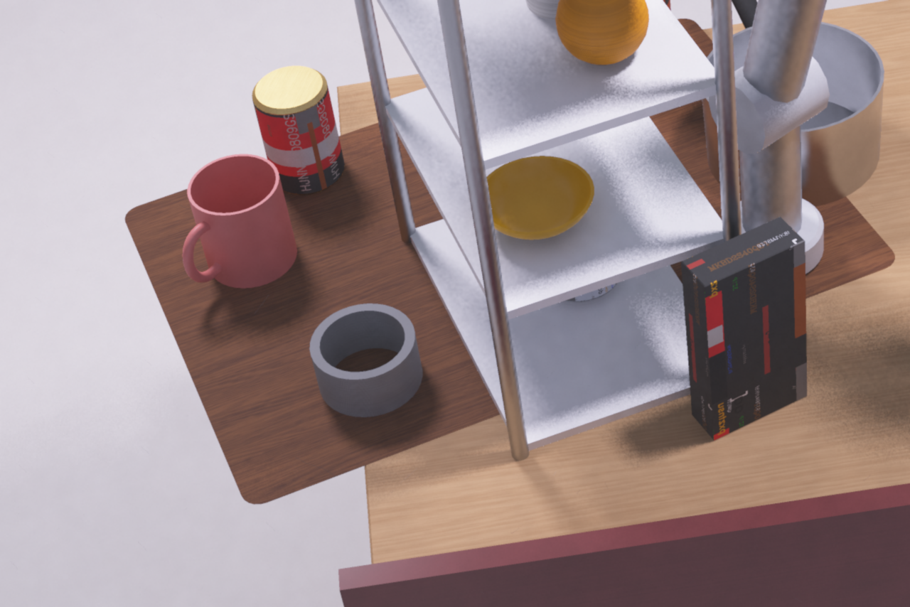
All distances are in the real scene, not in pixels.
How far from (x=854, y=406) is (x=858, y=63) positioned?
39.2 centimetres

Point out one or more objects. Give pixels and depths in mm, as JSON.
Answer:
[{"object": "box", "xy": [746, 327], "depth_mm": 1659}, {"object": "can", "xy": [298, 129], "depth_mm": 1968}]

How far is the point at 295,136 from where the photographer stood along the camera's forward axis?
77.70 inches

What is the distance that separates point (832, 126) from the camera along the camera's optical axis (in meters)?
1.857

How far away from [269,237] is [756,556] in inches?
24.17

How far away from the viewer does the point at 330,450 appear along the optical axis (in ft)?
5.838

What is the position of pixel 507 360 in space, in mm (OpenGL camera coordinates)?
(43, -46, -1659)

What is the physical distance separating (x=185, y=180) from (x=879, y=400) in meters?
1.537

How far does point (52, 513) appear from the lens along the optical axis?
2.602 meters

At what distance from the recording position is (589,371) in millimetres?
1795

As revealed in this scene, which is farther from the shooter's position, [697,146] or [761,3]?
[697,146]

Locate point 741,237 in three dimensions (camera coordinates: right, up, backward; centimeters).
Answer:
(22.9, 5.3, -164.0)

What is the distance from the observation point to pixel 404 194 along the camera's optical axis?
191.9 cm

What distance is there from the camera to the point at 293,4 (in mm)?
3337

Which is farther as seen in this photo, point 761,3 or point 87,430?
point 87,430

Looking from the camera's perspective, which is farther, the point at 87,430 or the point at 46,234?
the point at 46,234

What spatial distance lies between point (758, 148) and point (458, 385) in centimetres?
33.4

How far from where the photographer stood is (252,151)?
3077mm
